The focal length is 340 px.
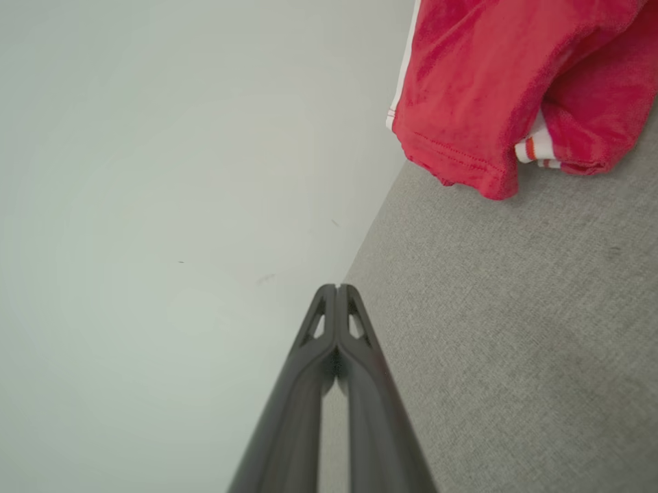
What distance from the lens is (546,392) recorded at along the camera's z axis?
0.445 ft

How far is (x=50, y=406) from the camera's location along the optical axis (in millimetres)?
787

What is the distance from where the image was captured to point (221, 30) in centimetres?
52.6

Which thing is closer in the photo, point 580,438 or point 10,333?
point 580,438

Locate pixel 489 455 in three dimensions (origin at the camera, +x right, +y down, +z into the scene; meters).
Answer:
(0.076, 0.099, 0.148)

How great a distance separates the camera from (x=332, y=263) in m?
0.679

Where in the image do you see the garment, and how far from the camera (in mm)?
[506, 76], 161 mm

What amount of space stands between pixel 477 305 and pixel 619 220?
0.080m

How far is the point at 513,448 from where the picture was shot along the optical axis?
0.458 ft

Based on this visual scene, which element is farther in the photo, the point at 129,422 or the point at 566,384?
the point at 129,422

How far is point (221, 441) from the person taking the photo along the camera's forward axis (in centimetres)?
85.4

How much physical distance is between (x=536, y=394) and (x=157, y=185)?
63.6 centimetres

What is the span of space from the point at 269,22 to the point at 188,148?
0.236m

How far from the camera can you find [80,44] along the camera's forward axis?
0.523 metres

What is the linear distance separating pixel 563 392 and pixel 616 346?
28 mm

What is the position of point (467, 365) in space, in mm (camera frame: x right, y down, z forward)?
(76, 66, 179)

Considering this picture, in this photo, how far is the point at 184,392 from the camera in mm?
786

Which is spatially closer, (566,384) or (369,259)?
(566,384)
